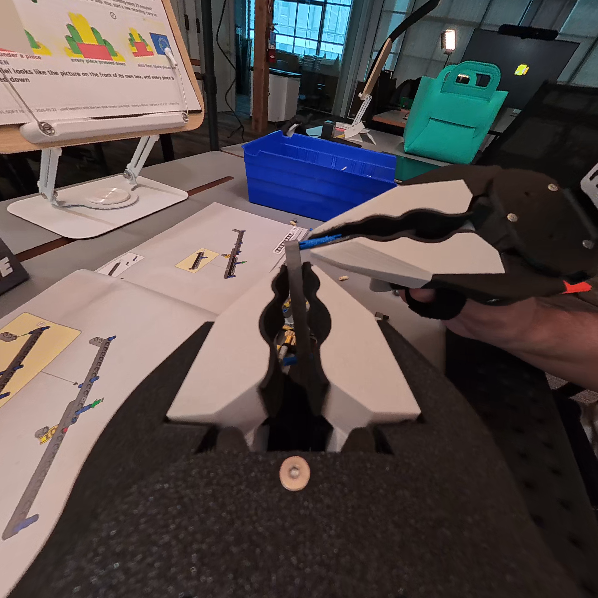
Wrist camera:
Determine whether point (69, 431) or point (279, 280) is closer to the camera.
point (279, 280)
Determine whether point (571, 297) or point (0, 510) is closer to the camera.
point (0, 510)
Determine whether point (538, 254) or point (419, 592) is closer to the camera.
point (419, 592)
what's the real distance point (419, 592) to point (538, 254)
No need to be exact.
about 16 cm
